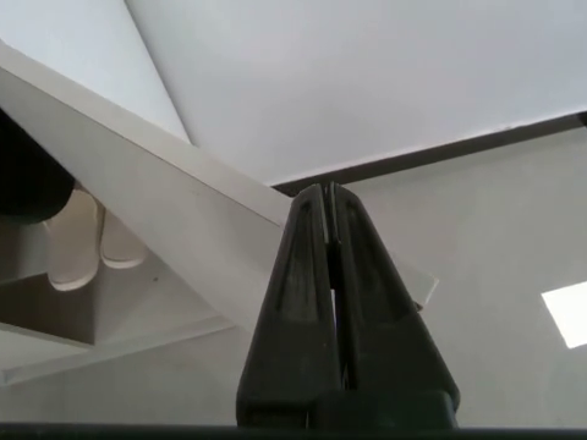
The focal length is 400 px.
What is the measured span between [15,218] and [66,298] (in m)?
0.547

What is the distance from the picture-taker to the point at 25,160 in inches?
16.05

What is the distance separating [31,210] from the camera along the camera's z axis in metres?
0.395

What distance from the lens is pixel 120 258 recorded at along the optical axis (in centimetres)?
62.0

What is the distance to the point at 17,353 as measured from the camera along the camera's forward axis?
709 mm

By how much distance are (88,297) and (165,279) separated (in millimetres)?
176

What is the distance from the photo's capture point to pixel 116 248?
2.054 feet

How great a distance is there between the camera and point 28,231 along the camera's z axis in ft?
2.190

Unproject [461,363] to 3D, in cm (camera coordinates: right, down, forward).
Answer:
(33.8, 28.9, 79.9)

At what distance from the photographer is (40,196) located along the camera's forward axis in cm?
39.7

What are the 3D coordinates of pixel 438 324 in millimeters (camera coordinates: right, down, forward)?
(303, 219, 834)

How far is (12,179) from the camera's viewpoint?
402 mm

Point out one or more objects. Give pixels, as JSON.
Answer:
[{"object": "open door", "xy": [153, 171]}]
